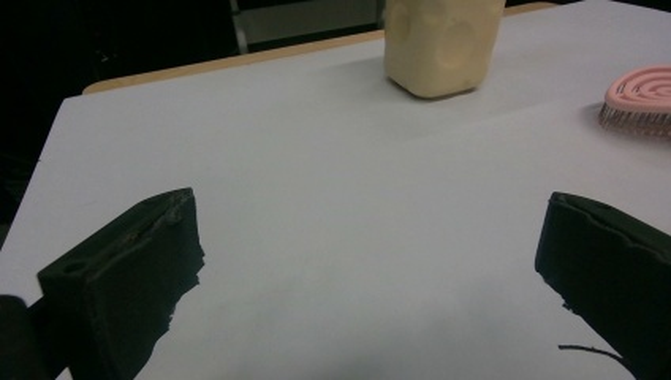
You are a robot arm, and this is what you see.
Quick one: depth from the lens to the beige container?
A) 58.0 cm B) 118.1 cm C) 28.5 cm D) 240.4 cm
C) 28.5 cm
